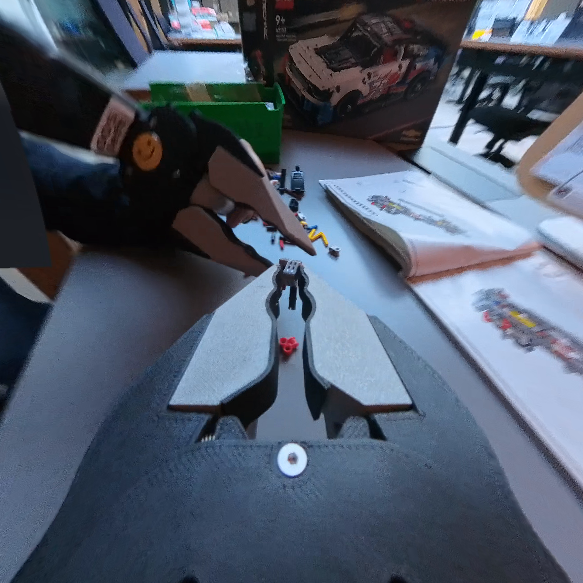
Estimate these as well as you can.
Question: Is it more than 30 inches from the camera to point 328,213? (Y/N)
Answer: N

Question: What's the distance from my viewpoint to point 548,336?
Answer: 9.0 inches

Question: Given point 366,297 and point 259,77, return the one closer to the camera.
Answer: point 366,297

Question: closest to cam between point 408,547 and point 538,200?
Answer: point 408,547

Question: Depth of point 126,398 from the viewer?
Answer: 2.6 inches

Question: In the actual world, point 548,336 is how far from point 328,213?
Answer: 11.3 inches

Question: Not the pixel distance, the real one: how far is point 408,547 from point 259,77?
Answer: 31.2 inches

Question: How far is point 538,200 from point 366,297?
Answer: 10.2 inches

